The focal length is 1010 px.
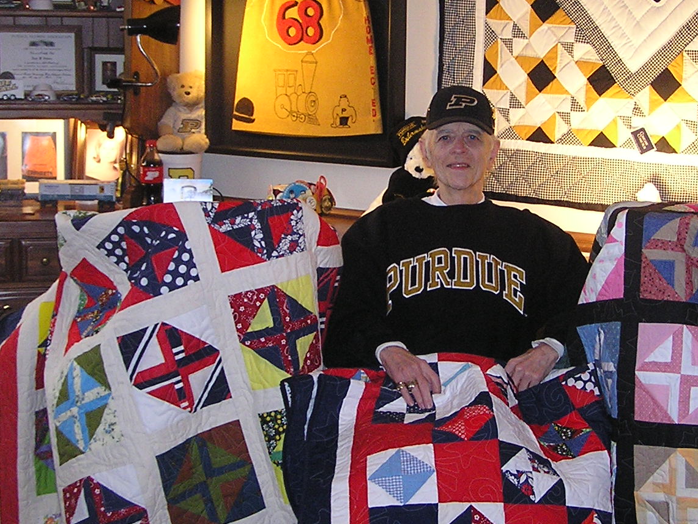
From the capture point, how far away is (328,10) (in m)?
3.47

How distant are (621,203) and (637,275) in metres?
0.20

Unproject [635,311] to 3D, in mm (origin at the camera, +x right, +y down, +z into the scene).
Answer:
(595, 105, 2062)

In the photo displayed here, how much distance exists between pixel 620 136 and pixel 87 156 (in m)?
1.97

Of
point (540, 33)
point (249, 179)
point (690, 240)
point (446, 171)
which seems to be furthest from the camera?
point (249, 179)

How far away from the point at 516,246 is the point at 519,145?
0.91 metres

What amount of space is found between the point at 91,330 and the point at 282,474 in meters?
0.49

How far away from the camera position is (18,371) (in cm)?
223

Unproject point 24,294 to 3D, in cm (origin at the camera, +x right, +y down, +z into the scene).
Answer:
(-110, 10, 357)

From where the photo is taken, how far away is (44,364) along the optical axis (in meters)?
2.22

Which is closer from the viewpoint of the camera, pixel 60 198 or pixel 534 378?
pixel 534 378

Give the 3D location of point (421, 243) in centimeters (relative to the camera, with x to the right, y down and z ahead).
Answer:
(17, -4, 238)

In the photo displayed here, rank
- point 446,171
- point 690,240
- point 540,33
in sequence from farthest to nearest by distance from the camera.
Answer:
point 540,33
point 446,171
point 690,240

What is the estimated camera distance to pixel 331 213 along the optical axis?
11.7 feet

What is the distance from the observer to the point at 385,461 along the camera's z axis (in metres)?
1.96

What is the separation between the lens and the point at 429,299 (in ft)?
7.71

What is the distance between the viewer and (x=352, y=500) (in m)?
1.92

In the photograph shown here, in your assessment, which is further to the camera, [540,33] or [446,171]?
[540,33]

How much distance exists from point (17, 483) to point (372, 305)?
33.2 inches

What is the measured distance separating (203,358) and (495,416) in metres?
0.63

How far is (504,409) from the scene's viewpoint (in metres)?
2.04

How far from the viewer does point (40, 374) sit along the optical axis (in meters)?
2.23

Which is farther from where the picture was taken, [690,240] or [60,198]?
[60,198]
